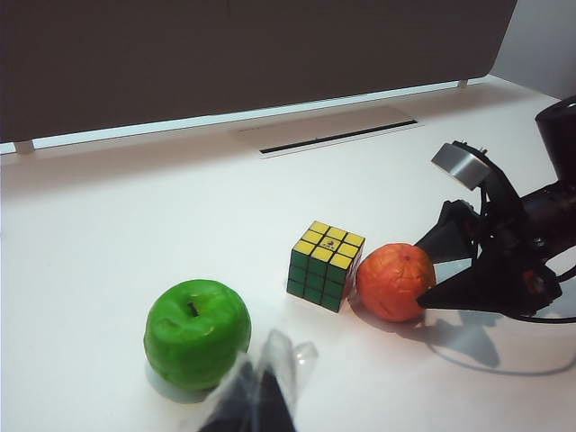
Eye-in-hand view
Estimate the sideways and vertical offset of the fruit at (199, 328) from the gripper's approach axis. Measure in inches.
left: 2.3 inches, down: 5.0 inches
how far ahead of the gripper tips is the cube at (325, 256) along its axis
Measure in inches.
approximately 9.8 inches
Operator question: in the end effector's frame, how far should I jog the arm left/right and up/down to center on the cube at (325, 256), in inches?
right: 1.4 inches, down: 5.4 inches
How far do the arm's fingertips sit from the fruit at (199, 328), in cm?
approximately 20.4 centimeters
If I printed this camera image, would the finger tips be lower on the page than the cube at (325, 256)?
yes
